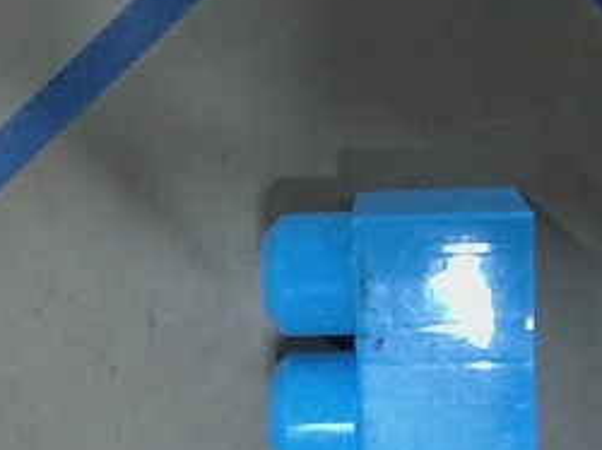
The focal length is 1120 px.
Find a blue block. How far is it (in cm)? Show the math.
Pixel: (420, 412)
Edge pixels: (270, 419), (535, 415)
Apparent size = √((535 - 270)² + (419 - 415)²) = 265 px
True size ≈ 5.5 cm
Distance = focal length × true size / apparent size = 1120 × 5.5 / 265 = 23.2 cm
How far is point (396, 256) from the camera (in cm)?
22.1
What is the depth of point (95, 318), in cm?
25.6
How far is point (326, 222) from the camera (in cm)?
23.1
